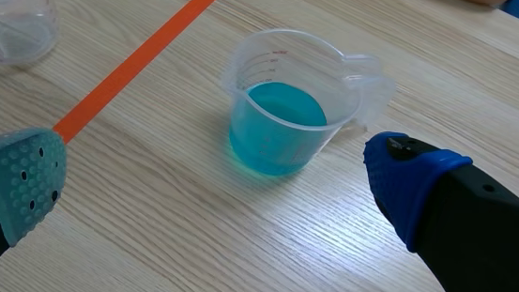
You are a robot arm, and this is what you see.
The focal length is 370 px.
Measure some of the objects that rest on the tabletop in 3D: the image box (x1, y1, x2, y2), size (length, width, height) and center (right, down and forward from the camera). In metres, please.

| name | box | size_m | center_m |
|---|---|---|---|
| clear plastic measuring cup | [222, 30, 395, 175] | [0.181, 0.089, 0.088] | [0.059, -0.033, 0.303] |

